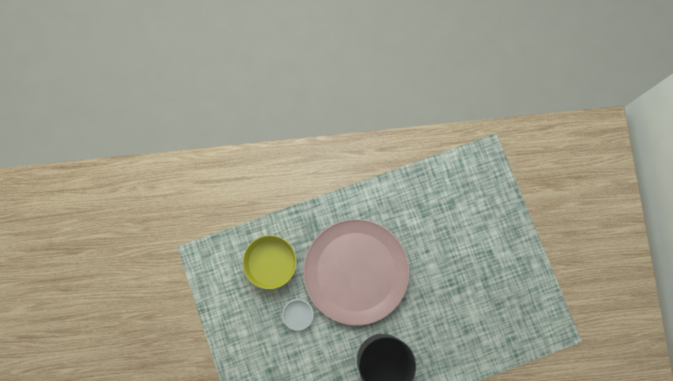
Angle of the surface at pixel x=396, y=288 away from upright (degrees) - 63°
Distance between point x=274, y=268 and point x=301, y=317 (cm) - 9.0 cm
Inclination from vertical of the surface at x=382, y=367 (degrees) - 90°
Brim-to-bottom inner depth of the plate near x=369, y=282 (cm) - 1.3 cm
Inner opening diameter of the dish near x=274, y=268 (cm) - 8.3 cm
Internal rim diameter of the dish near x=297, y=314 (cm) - 4.5 cm
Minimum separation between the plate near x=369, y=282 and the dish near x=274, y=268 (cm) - 1.4 cm
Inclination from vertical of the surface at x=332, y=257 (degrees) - 90°
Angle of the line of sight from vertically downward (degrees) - 10°
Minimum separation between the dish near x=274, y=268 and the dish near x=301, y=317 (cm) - 3.0 cm
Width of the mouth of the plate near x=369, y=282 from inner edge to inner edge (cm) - 16.7 cm
